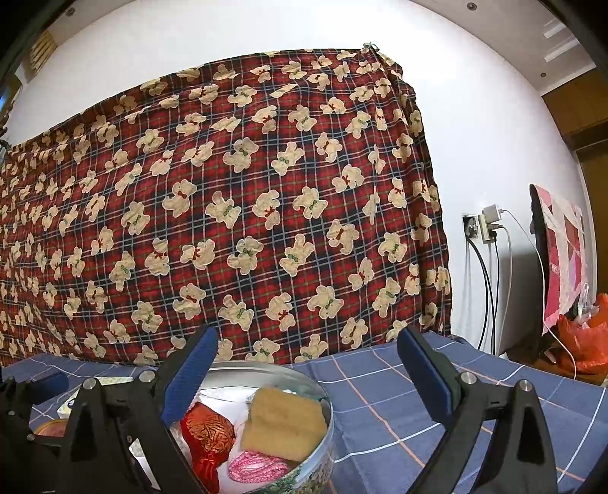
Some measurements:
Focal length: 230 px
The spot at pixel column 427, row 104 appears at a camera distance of 0.581 metres.
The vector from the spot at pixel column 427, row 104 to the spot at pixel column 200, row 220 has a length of 0.782 metres.
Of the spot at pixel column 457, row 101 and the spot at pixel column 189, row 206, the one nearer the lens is the spot at pixel column 189, row 206.
